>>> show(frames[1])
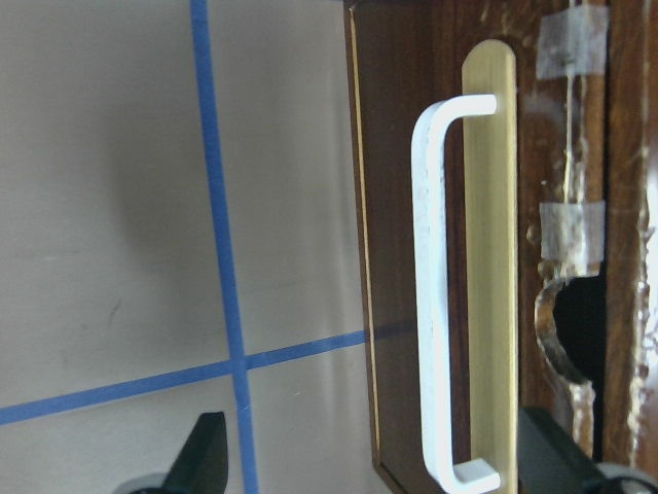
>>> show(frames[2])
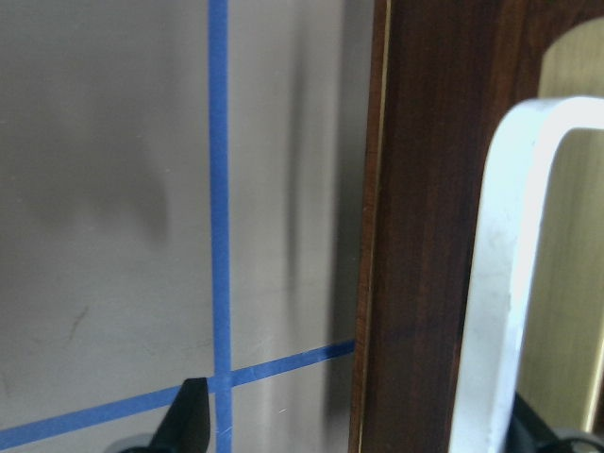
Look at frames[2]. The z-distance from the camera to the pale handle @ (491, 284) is 0.118m.
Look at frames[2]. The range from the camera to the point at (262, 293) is 0.254m.
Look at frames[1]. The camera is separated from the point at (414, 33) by 0.240m.
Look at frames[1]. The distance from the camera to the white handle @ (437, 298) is 0.188m.
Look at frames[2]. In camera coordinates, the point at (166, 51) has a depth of 0.202m.
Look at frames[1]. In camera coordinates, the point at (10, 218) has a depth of 0.264m.
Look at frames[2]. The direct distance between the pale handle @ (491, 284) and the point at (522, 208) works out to 0.022m.
